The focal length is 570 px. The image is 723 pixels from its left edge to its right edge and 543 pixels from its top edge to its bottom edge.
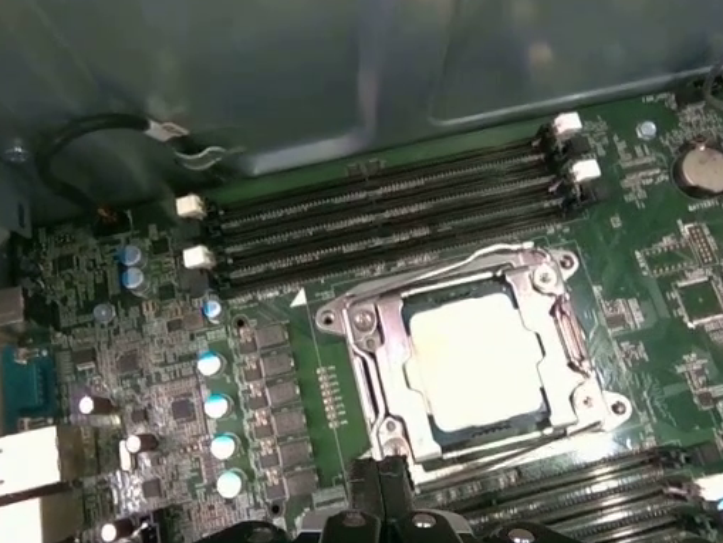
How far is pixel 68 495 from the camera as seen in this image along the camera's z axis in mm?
184

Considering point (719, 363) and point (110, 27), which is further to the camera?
point (719, 363)

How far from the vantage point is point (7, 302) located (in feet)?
0.606

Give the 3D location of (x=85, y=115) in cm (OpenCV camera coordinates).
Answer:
(-8.4, -4.7, 16.7)

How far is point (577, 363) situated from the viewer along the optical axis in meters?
0.205

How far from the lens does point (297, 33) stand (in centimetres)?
15.8

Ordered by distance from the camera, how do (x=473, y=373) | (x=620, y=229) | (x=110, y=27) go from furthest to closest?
(x=620, y=229)
(x=473, y=373)
(x=110, y=27)

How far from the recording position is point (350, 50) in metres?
0.171

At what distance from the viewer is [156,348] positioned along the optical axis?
0.683 feet

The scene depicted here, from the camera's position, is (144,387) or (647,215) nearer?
(144,387)

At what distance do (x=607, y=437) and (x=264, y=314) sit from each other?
0.131 m

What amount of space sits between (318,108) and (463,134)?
6.6cm

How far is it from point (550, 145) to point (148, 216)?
0.162 metres

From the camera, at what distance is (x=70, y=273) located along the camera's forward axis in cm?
21.5

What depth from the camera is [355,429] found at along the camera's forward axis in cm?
20.1

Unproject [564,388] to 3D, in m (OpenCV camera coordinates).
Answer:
(0.072, 0.041, 0.201)

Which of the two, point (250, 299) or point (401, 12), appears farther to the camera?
point (250, 299)

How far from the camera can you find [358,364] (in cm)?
20.5

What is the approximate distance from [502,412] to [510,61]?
0.402ft

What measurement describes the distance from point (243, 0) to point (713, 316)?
200mm

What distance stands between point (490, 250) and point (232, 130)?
0.349 ft

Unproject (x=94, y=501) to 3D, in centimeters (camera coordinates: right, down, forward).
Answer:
(-9.3, 8.0, 19.3)

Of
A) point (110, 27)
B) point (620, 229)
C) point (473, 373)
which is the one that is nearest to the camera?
point (110, 27)
